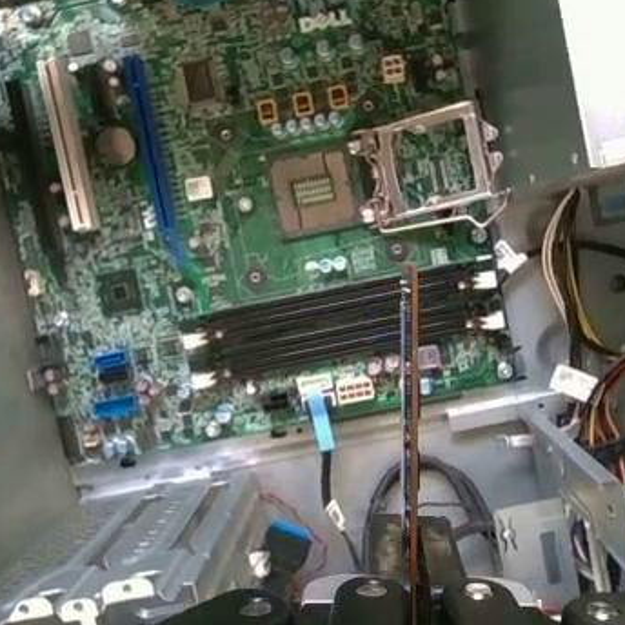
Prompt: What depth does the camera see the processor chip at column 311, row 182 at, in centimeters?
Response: 36.9cm from the camera.

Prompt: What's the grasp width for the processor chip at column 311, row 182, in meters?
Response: Something like 0.039m.

